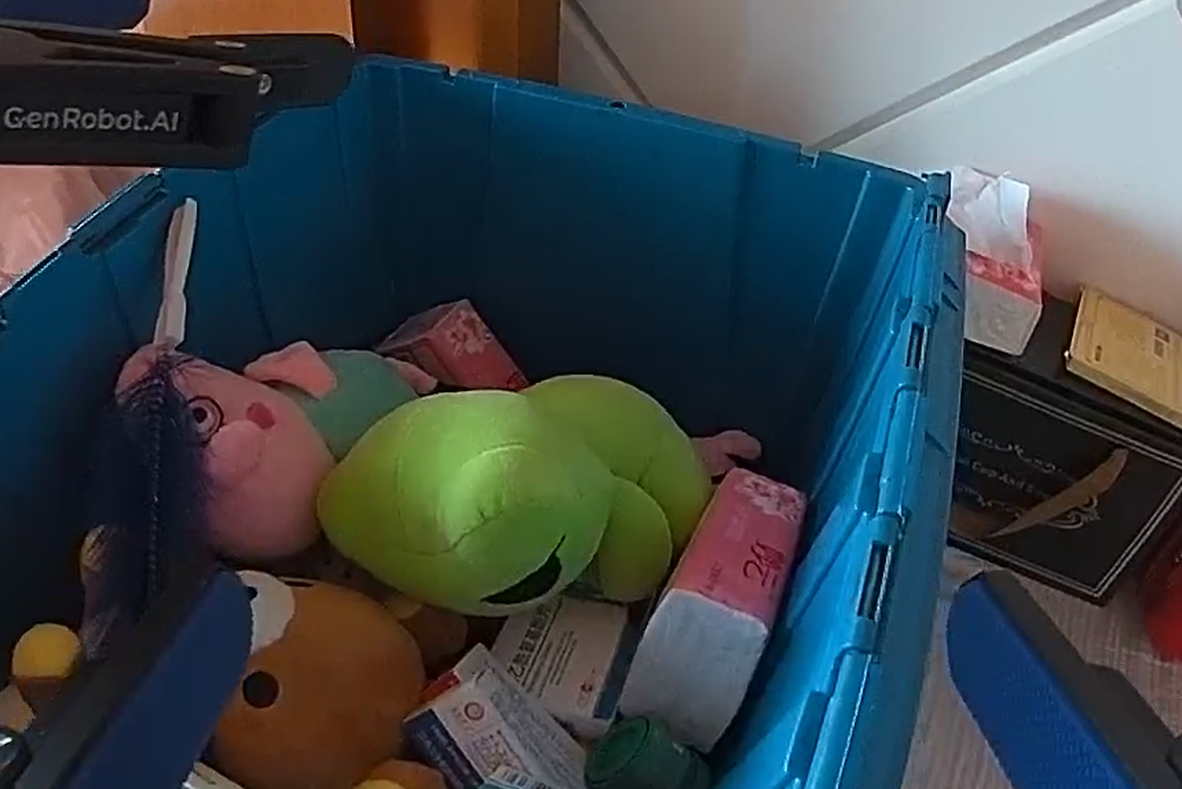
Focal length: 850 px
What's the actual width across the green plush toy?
9.2 cm
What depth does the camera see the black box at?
51.6 cm
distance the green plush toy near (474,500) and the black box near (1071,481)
42.9 cm
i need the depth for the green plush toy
32.1 cm
